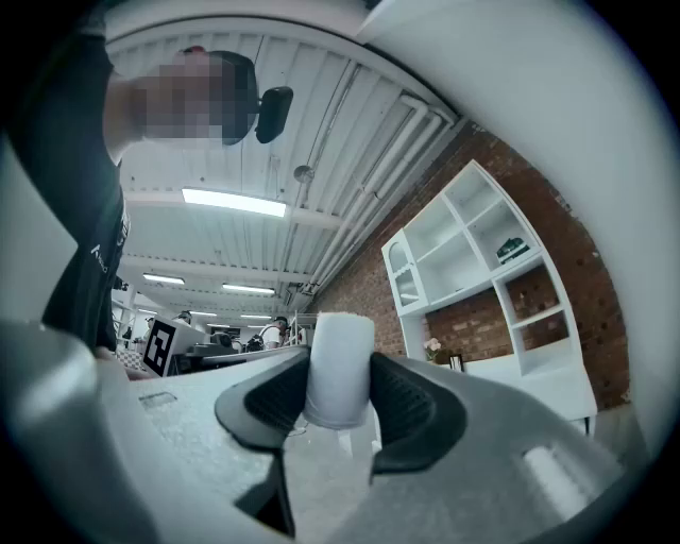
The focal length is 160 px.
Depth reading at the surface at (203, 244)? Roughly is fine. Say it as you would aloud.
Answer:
Two hundred fifty-six centimetres
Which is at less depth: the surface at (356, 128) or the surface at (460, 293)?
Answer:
The surface at (460, 293)
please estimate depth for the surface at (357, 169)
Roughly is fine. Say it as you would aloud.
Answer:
One hundred seventy-eight centimetres
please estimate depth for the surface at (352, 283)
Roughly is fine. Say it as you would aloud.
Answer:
Two hundred seventy-five centimetres
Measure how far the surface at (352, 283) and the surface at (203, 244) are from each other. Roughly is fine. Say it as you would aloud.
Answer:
Two hundred ninety-nine centimetres
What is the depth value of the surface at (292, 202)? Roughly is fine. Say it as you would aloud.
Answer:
Two hundred nine centimetres
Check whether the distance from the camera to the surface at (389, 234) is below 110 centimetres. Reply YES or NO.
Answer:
NO
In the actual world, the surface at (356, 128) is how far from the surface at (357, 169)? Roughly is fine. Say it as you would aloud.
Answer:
Fifty centimetres
